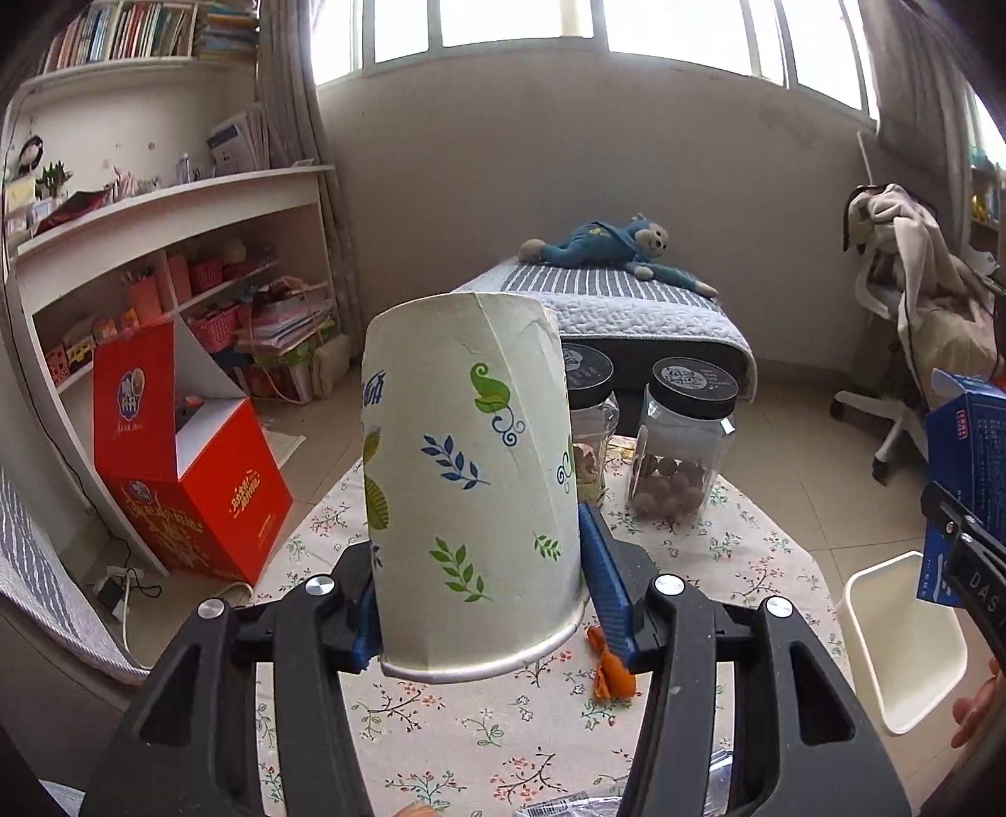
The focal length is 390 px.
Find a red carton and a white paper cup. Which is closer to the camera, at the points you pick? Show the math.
Red carton: at (204, 492), depth ~ 50.0 cm
White paper cup: at (469, 481), depth ~ 8.0 cm
Comparison: 8.0 < 50.0
Closer: white paper cup
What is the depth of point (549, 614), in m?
0.081
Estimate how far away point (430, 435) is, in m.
0.082
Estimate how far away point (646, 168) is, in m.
0.899
